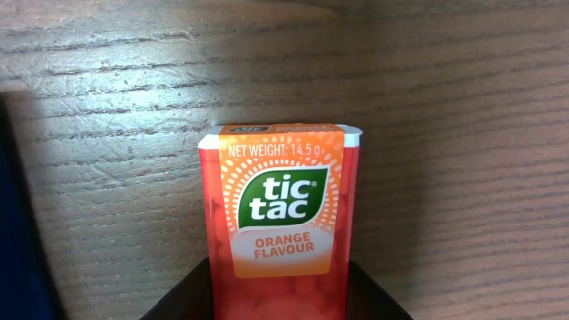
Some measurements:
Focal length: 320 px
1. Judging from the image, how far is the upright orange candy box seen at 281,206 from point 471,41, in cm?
7.1 cm
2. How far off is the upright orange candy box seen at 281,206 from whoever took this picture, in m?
0.075 m
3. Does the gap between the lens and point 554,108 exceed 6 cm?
yes
